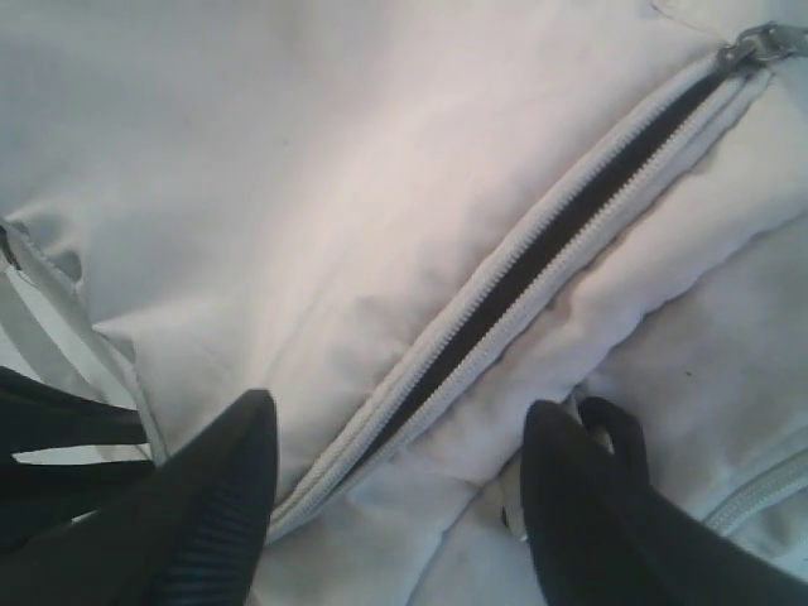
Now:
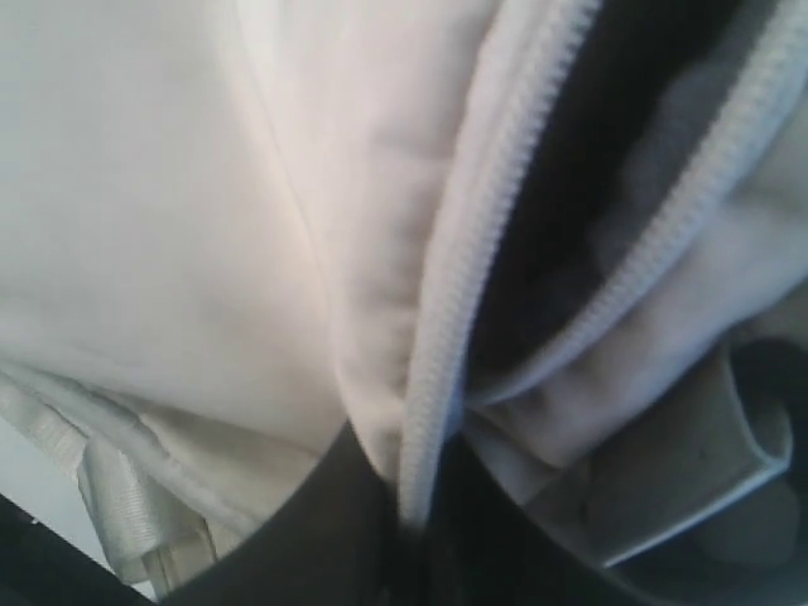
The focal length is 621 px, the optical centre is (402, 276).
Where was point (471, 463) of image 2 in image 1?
on the gripper
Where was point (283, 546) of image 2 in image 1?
on the gripper
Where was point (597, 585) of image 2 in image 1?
on the gripper
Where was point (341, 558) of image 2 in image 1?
on the gripper
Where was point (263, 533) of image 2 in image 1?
on the gripper
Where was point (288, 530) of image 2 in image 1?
on the gripper
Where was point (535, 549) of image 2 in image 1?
on the gripper
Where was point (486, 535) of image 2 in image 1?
on the gripper
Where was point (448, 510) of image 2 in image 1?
on the gripper
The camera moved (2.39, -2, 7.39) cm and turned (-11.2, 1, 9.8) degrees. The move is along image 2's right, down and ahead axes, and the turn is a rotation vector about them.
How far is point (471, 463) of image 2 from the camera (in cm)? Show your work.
In image 1: it moves with the camera, so can't triangulate
Depth ≈ 9.1 cm
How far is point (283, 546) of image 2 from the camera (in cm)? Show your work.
In image 1: it moves with the camera, so can't triangulate
Depth ≈ 7.0 cm
